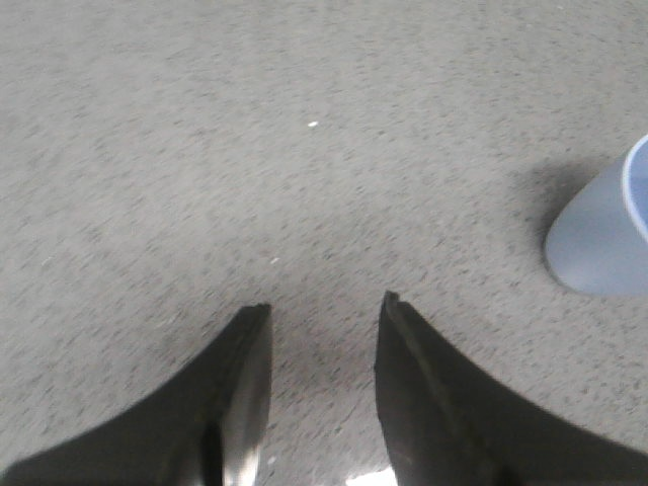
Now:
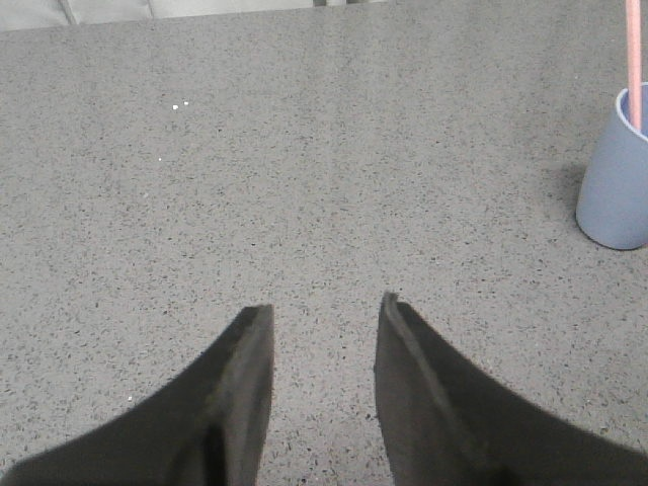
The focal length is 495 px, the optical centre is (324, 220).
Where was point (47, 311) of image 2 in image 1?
out of view
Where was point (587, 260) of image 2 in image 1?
[551, 313]
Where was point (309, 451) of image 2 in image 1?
out of view
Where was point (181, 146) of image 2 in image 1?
[32, 154]
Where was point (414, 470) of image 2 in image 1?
on the gripper
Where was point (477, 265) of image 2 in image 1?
hidden
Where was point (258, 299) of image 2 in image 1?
hidden
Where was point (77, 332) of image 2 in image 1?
out of view
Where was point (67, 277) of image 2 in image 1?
out of view
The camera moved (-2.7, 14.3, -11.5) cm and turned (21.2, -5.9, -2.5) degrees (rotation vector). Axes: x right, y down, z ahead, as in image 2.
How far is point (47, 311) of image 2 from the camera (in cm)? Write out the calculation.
Match in image 1: out of view, so can't triangulate
Estimated depth ≈ 34.4 cm
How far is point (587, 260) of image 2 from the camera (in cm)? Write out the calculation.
Match in image 1: (551, 313)
Lens distortion: small
With the camera's turn undone = (551, 313) rotated by (-21.2, 5.9, 2.5) degrees = (652, 555)
Shift in y = 555 - 260 = 295 px
Pixels from centre = 555 - 220 = 335 px
Depth = (focal length · move down - pixels from centre · move ahead) / shift = (495 · 14.3 - 335 · (-11.5)) / 295 = (7078.5 - (-3852.5)) / 295 = 10931 / 295 = 37.1 cm
